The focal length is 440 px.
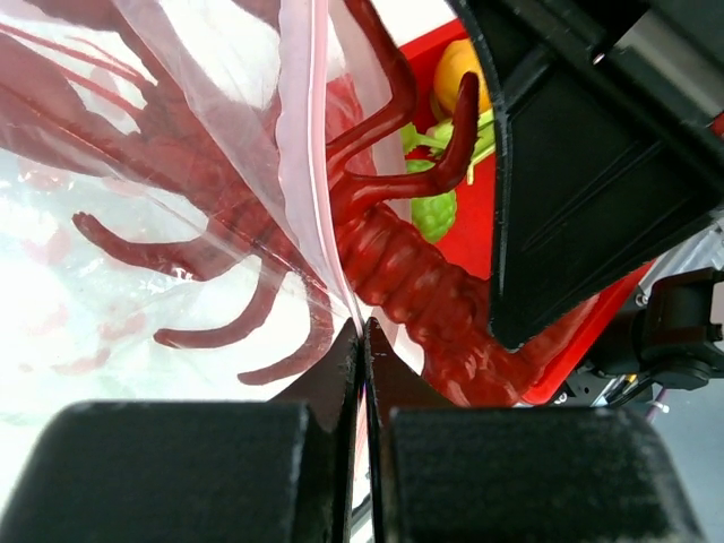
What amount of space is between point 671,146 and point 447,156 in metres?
0.069

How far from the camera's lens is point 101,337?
287 millimetres

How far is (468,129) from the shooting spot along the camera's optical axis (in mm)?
151

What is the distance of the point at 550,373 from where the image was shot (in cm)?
34.5

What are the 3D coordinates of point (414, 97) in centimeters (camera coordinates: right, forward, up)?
(1.8, 15.9, 6.4)

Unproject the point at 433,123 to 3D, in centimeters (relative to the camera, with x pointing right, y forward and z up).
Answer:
(6.9, 44.6, 15.3)

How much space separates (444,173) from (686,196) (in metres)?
0.075

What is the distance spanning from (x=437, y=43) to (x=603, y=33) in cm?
30.0

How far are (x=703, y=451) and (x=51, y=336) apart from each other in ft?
2.108

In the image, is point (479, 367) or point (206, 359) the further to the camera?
point (206, 359)

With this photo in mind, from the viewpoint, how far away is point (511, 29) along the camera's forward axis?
0.121 meters

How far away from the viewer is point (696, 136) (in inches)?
4.28

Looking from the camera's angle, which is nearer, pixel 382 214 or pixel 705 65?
pixel 705 65

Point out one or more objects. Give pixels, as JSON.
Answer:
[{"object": "bag", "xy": [79, 273]}]

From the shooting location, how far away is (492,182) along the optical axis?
461 millimetres

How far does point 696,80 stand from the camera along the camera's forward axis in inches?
4.11

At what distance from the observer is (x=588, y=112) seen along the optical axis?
0.406 feet

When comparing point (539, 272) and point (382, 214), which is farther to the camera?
point (382, 214)
